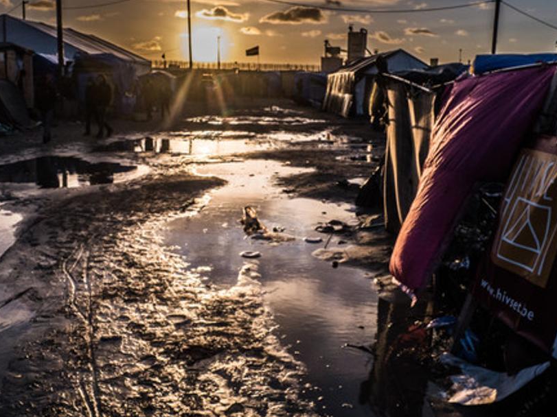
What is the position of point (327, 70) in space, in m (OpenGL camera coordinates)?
(4.50, 12.59, -56.46)

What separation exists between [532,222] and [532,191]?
0.64 ft

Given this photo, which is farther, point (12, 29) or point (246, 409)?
point (12, 29)

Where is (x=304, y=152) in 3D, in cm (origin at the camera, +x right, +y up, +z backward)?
(72, 156, -1718)

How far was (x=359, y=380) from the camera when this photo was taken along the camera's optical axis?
4.04 metres

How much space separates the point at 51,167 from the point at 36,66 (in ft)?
65.3

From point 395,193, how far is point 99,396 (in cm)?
506

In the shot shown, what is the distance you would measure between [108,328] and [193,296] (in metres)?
0.98

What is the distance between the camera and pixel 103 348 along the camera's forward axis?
14.3ft

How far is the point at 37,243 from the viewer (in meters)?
6.97

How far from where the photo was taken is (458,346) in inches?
166

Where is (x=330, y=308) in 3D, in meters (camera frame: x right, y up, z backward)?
(0.45, -0.87, -5.37)

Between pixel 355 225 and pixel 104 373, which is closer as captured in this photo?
pixel 104 373

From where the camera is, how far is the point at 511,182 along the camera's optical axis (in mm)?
4007

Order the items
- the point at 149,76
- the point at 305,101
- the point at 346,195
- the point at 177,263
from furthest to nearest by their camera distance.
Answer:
the point at 305,101, the point at 149,76, the point at 346,195, the point at 177,263

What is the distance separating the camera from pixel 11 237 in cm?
724

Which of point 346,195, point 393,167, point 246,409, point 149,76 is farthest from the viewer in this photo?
point 149,76

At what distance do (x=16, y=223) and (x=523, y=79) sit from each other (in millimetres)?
6442

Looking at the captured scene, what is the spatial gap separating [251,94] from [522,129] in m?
68.9

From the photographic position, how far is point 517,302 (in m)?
3.65

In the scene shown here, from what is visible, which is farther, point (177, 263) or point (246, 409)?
point (177, 263)

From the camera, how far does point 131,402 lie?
363cm

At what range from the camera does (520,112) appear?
401 centimetres
